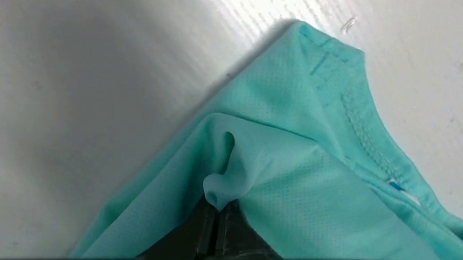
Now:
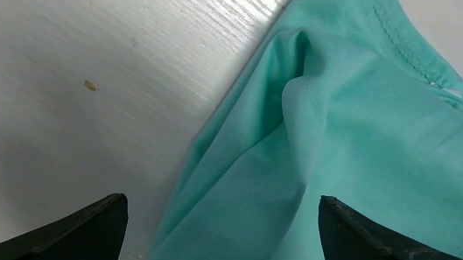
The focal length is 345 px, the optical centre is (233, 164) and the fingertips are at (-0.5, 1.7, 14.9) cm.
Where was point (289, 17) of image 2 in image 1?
[233, 90]
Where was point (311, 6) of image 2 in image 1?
[260, 86]
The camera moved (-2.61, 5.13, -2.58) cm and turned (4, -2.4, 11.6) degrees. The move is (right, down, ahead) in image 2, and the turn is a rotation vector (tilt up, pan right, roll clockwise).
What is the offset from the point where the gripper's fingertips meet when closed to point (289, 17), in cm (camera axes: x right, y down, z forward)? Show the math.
Match in image 1: (233, 90)
Lens distortion: small
Without the rotation = (233, 90) rotated by (-4, 2.4, -11.6) degrees = (235, 115)
Disparity in y = 115 − 17 = 98 px
Pixels from centre = 115 − 164 = -49 px
Depth = (focal length × move down − pixels from centre × move ahead) ÷ disparity = (345 × 5.13 − (-49) × (-2.58)) ÷ 98 = (1769.85 − 126.42) ÷ 98 = 1643.43 ÷ 98 = 16.8 cm
Right of the camera = (x − centre x) × depth ÷ focal length = (289 − 233) × 16.8 ÷ 345 = 2.7 cm
Down from the camera = (y − centre y) × depth ÷ focal length = (17 − 164) × 16.8 ÷ 345 = -7.2 cm
Offset = (right, down, depth) − fingertips = (2.7, -7.2, 16.8) − (-0.5, 1.7, 14.9) = (3.2, -8.9, 1.9) cm
Between the fingers? no
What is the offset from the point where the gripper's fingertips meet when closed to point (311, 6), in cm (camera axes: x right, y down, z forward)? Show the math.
Match in image 1: (260, 86)
Lens distortion: small
Without the rotation = (260, 86) rotated by (-4, 2.4, -11.6) degrees = (260, 105)
Disparity in y = 105 − 6 = 99 px
Pixels from centre = 105 − 164 = -59 px
Depth = (focal length × move down − pixels from centre × move ahead) ÷ disparity = (345 × 5.13 − (-59) × (-2.58)) ÷ 99 = (1769.85 − 152.22) ÷ 99 = 1617.63 ÷ 99 = 16.3 cm
Right of the camera = (x − centre x) × depth ÷ focal length = (311 − 233) × 16.3 ÷ 345 = 3.7 cm
Down from the camera = (y − centre y) × depth ÷ focal length = (6 − 164) × 16.3 ÷ 345 = -7.5 cm
Offset = (right, down, depth) − fingertips = (3.7, -7.5, 16.3) − (-0.5, 1.7, 14.9) = (4.2, -9.2, 1.4) cm
Between the fingers? no
